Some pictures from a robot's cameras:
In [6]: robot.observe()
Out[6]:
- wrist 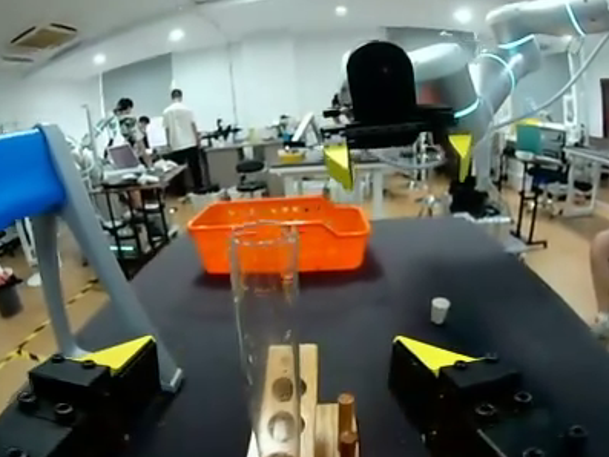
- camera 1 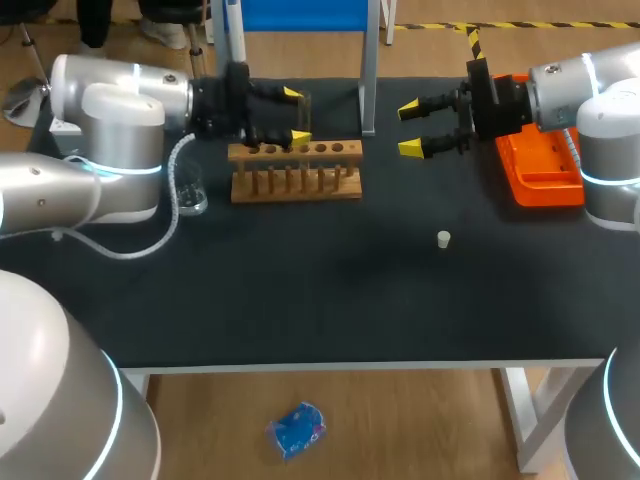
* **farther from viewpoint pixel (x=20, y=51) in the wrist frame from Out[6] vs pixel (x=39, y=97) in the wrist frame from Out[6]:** pixel (x=39, y=97) in the wrist frame from Out[6]
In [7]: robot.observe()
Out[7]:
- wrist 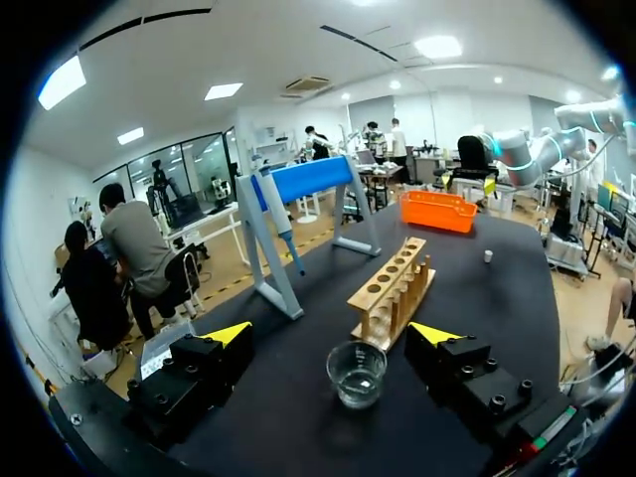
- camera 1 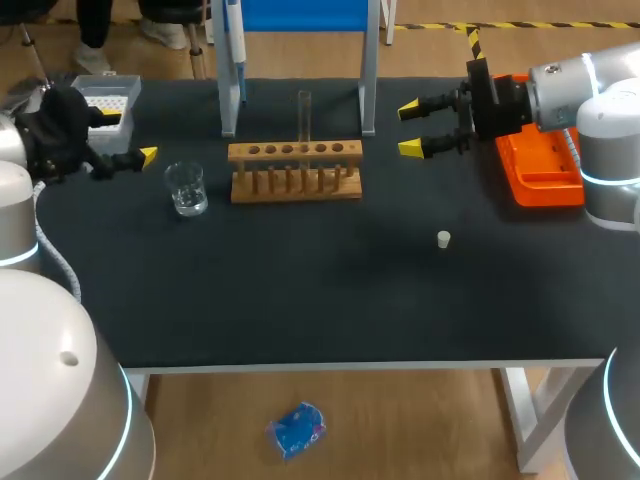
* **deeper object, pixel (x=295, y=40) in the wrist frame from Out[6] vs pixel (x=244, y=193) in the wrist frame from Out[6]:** pixel (x=295, y=40) in the wrist frame from Out[6]
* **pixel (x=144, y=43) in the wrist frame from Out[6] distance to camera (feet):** 12.8
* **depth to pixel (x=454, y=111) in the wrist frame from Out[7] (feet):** 11.7
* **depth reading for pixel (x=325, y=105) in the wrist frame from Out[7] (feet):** 16.6
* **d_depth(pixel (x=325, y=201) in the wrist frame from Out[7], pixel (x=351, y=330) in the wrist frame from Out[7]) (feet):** 12.7
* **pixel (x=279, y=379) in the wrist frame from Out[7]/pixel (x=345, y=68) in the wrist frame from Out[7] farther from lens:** pixel (x=345, y=68) in the wrist frame from Out[7]
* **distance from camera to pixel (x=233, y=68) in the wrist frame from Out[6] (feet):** 16.0
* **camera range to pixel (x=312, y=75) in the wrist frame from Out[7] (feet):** 9.4
